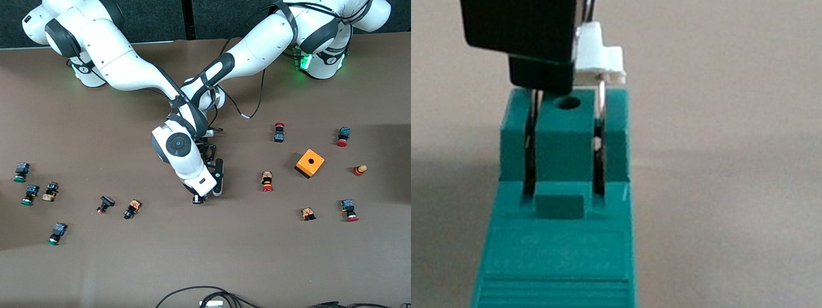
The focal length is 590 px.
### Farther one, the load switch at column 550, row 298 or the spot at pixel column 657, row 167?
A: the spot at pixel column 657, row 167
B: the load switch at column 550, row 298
A

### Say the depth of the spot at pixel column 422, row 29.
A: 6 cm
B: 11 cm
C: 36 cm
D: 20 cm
C

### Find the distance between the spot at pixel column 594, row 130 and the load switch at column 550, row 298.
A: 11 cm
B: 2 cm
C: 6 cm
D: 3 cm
C

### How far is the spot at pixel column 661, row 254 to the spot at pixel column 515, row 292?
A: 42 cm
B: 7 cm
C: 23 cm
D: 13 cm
B

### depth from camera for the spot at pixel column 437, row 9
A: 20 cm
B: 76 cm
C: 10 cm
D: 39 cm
D

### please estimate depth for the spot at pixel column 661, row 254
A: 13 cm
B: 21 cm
B

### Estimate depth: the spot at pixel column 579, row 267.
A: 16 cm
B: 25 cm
A

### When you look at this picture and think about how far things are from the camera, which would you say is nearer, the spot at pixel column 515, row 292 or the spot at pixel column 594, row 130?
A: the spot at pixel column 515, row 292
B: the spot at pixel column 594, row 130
A

